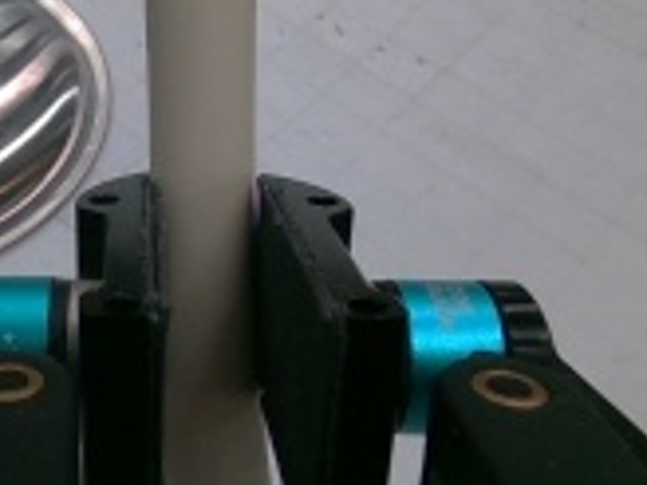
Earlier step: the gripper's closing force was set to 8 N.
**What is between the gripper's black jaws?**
A long, pale beige rod-like object

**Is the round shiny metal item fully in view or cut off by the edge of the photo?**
It is cut off by the left edge of the photo.

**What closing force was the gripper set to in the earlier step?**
8 N

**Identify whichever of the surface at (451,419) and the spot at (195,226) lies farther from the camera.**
the spot at (195,226)

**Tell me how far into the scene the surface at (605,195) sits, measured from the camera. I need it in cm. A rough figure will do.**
approx. 29 centimeters

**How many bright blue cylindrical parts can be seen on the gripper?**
Two

